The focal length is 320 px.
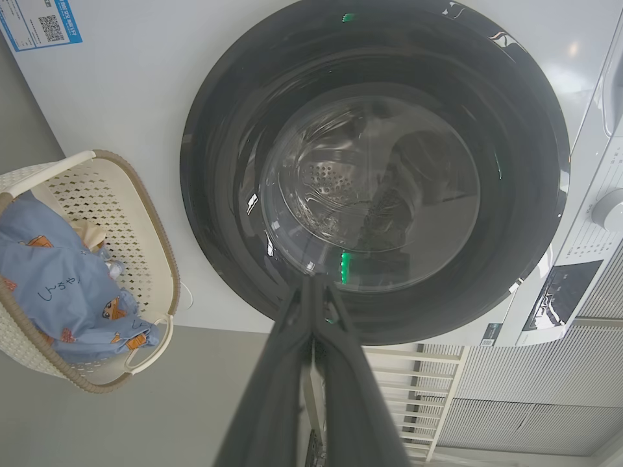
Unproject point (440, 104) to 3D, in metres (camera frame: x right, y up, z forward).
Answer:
(0.138, 0.137, 0.335)

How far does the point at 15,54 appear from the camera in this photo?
36.6 centimetres

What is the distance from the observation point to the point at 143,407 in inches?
26.83

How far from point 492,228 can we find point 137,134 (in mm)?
465

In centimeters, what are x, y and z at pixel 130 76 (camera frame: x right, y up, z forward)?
(-20.8, 18.0, 36.4)

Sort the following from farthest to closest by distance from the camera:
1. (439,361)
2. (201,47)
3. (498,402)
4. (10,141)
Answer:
(498,402) > (439,361) > (10,141) > (201,47)

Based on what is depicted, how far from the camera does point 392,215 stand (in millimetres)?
475

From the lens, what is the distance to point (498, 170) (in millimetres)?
357

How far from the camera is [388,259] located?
0.499 metres

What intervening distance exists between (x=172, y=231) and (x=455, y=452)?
238.5 cm

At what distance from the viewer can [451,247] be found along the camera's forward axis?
441mm

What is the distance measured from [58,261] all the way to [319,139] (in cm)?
35.2

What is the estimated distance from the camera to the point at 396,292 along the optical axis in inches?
19.14

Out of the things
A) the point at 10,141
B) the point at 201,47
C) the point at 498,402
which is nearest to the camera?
the point at 201,47

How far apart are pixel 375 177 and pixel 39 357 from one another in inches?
17.95

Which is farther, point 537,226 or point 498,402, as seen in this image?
point 498,402

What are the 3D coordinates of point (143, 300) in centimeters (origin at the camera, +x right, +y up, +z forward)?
(-27.4, -11.0, 53.0)

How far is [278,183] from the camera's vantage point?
45.6cm

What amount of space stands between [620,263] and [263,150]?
61.20 inches

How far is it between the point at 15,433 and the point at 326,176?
0.540m

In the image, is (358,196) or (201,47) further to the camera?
(358,196)

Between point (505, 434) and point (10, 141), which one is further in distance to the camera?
point (505, 434)

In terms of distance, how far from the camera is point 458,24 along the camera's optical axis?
270mm
